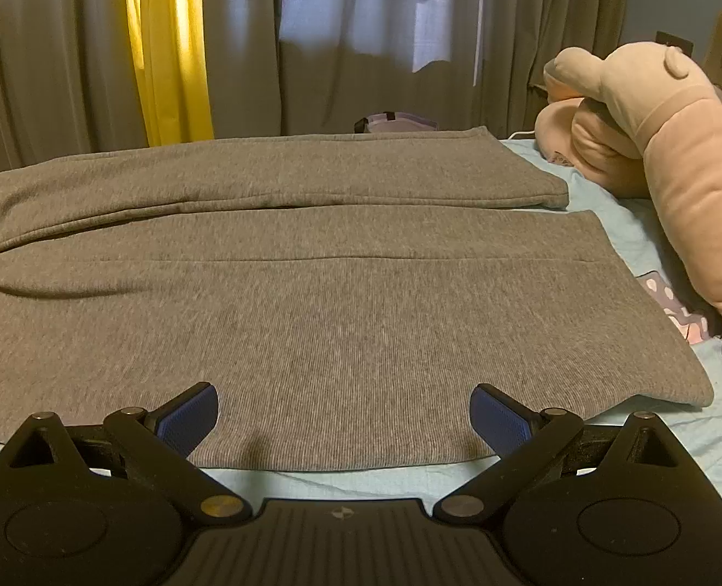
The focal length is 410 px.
### The grey pants at 338,314 is how far from the camera?
A) 14.6cm
B) 24.5cm
B)

### What's the straight distance from the point at 663,205 over to the pink plush toy at 681,178?
A) 13.7cm
B) 7.1cm
C) 3.7cm
C)

### Check if the point at 382,366 is closer to camera than the pink plush toy at 681,178.
A) Yes
B) No
A)

